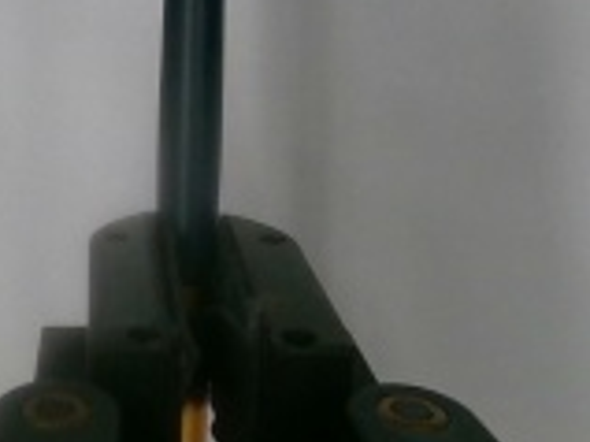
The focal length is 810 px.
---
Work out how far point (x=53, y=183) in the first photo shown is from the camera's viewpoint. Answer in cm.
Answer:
17.7
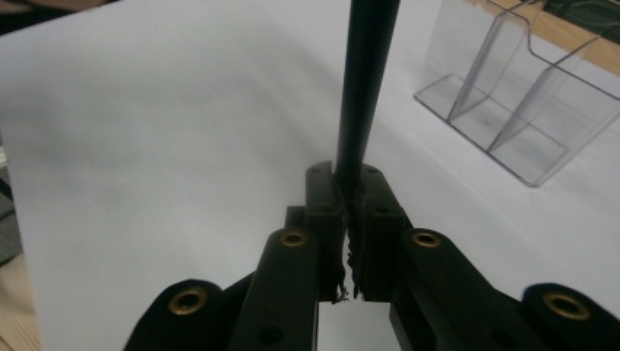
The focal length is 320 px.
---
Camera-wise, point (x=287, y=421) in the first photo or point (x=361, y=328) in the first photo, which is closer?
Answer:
point (x=287, y=421) in the first photo
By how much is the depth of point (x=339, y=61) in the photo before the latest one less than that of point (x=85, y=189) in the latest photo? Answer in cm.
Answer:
5.2
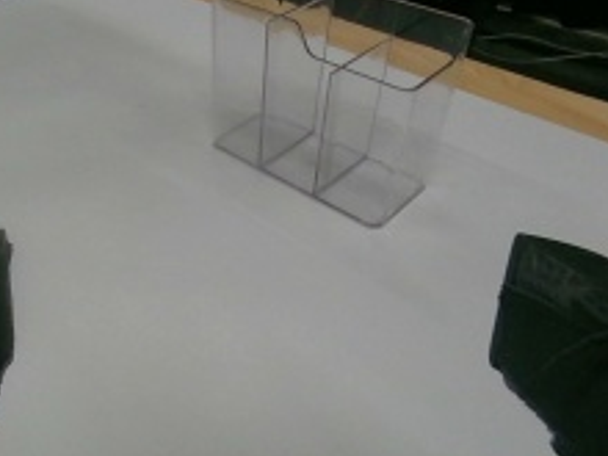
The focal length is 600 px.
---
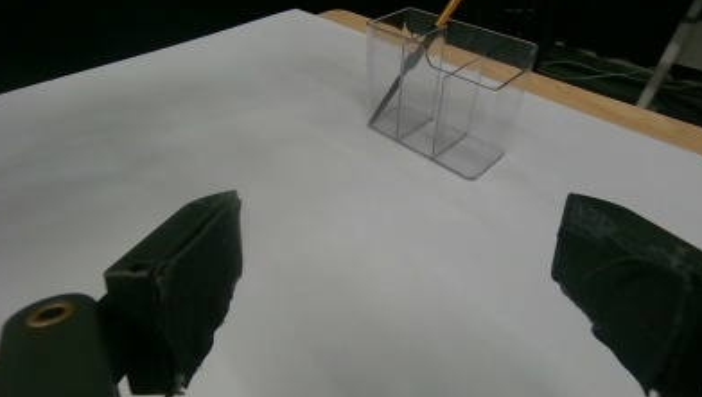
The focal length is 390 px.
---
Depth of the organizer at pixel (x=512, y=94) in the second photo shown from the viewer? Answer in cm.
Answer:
21.1
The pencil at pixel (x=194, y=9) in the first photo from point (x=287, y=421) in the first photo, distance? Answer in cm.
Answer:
5.1
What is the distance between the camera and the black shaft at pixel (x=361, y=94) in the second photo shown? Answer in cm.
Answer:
6.9
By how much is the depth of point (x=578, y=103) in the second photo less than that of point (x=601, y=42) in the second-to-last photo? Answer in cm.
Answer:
187.7
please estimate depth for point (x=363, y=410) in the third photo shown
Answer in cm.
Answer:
25.9
